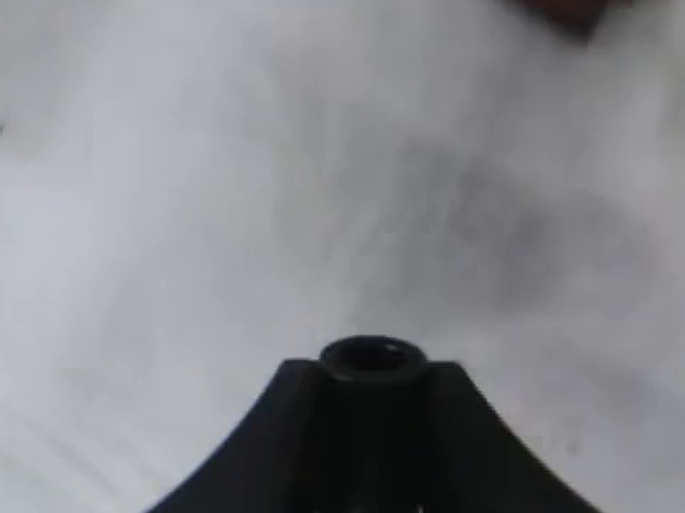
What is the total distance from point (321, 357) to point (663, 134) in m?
0.085

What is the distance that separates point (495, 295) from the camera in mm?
153

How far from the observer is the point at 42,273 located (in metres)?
0.176

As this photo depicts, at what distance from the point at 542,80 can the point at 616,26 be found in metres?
0.018

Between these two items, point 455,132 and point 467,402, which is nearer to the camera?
point 467,402

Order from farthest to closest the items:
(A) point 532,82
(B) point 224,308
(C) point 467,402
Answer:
(B) point 224,308 > (A) point 532,82 > (C) point 467,402

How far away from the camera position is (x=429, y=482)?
10.7 centimetres

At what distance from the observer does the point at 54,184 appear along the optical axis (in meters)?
0.172

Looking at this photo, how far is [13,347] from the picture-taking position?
0.180m

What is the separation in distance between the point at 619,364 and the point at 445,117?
0.065m

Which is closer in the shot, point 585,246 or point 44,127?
point 585,246

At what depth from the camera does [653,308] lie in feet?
0.481

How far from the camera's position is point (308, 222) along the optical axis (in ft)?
0.524

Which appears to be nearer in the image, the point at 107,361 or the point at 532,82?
the point at 532,82

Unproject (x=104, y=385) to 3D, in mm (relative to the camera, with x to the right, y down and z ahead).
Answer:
(-59, 32, 177)

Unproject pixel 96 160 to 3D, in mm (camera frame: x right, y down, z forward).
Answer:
(-59, -23, 168)

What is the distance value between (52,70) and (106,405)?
0.082 metres

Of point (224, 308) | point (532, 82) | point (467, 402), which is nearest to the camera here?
point (467, 402)

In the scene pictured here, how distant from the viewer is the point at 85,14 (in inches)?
6.39

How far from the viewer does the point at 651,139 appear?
0.141 metres

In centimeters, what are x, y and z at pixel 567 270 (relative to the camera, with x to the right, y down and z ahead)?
(4.9, 0.3, 14.9)

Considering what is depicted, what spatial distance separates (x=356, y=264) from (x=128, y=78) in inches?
2.71
